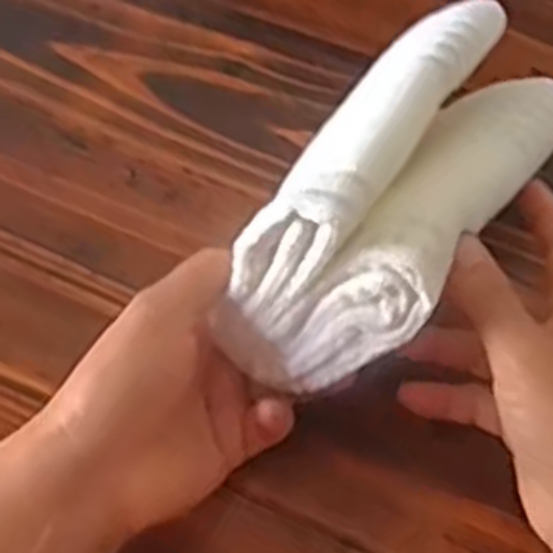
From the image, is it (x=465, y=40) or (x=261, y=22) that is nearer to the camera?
(x=465, y=40)

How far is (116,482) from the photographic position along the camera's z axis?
0.393 meters

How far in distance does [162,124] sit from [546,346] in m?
0.260

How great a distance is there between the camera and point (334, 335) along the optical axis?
1.289 ft

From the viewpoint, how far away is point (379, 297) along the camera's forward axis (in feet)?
1.218

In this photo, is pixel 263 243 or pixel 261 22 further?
pixel 261 22

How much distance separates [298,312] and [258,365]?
37 mm

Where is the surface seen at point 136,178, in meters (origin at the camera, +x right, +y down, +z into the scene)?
(-0.070, -0.050, 0.534)

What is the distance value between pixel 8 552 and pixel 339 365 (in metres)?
0.132

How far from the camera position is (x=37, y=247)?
1.691 ft

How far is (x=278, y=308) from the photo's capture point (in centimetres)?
39.7

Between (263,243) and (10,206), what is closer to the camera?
(263,243)

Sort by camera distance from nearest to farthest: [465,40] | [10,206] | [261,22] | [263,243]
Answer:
[263,243] < [465,40] < [10,206] < [261,22]

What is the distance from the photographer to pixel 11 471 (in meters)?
0.385

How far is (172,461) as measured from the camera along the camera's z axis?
1.331ft

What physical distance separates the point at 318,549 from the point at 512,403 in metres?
0.114

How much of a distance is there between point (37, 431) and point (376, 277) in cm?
13.4

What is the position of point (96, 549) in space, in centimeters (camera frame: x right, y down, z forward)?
(-6.4, 9.8, 39.5)

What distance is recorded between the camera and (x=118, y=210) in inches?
20.63

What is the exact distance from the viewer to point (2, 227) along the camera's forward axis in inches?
20.60

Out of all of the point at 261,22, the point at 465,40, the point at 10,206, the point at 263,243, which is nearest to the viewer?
the point at 263,243

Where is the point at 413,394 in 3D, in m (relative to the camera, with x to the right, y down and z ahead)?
(0.058, 0.050, 0.441)
